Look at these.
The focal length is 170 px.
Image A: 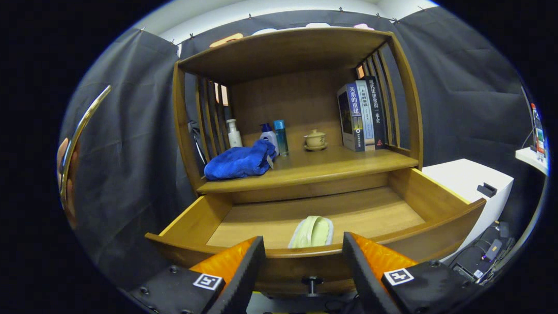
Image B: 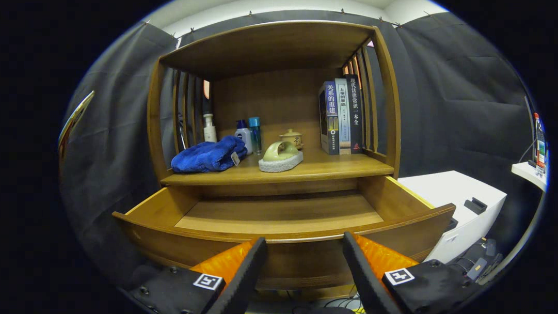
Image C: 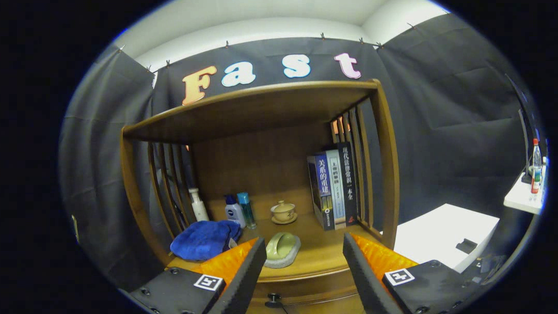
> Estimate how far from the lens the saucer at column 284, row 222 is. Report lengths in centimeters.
53.3cm
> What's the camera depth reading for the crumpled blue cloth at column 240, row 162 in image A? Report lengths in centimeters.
41.5cm
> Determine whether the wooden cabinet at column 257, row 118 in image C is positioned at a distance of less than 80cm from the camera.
yes
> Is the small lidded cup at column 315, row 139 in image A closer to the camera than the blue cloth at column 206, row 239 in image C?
no
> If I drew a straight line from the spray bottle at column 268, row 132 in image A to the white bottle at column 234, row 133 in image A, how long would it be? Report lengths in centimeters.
13.0cm
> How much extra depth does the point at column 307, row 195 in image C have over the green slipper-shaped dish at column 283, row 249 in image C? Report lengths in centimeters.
29.9cm
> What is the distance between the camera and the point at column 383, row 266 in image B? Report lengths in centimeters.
6.4cm
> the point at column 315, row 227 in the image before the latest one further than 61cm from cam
no
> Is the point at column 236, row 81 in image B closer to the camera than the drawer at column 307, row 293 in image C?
no
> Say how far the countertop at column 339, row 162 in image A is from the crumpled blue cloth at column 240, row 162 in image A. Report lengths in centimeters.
25.3cm
